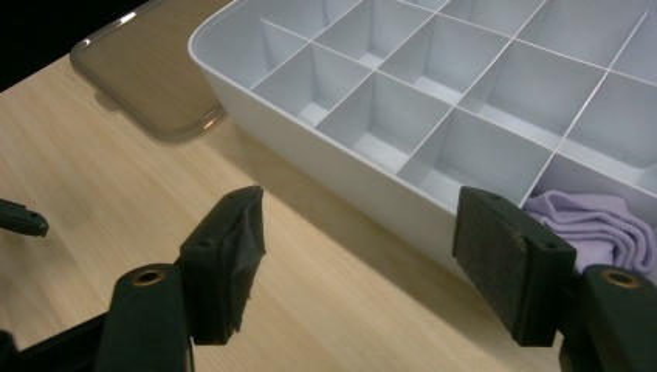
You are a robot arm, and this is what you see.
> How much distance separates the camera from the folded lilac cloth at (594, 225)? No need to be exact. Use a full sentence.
From the lens, the folded lilac cloth at (594, 225) is about 7 inches away.
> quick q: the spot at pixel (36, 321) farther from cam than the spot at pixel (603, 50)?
no
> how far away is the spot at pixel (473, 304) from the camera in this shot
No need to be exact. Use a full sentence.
The spot at pixel (473, 304) lies at roughly 8 inches from the camera.
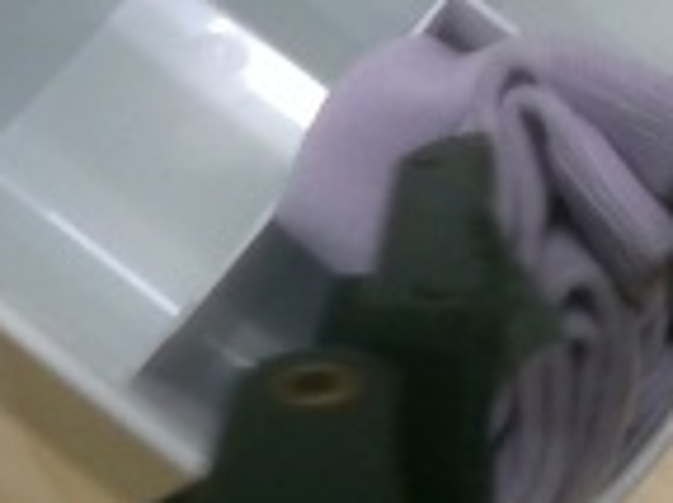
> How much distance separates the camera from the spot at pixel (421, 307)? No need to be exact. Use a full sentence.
From the lens, the spot at pixel (421, 307) is about 3 inches away.
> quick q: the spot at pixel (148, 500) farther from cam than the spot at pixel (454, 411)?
yes
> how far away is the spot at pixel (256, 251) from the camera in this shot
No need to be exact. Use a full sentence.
The spot at pixel (256, 251) lies at roughly 6 inches from the camera.
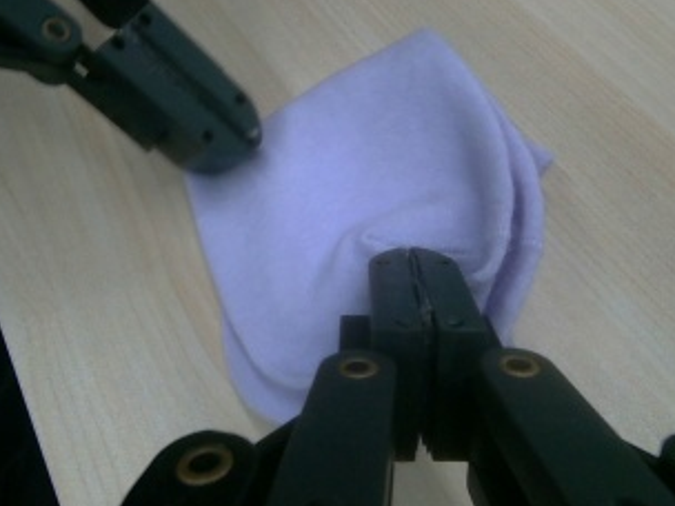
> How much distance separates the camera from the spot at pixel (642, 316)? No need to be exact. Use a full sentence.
From the lens, the spot at pixel (642, 316) is about 5 inches away.
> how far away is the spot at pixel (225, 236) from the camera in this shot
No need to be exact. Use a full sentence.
The spot at pixel (225, 236) lies at roughly 5 inches from the camera.
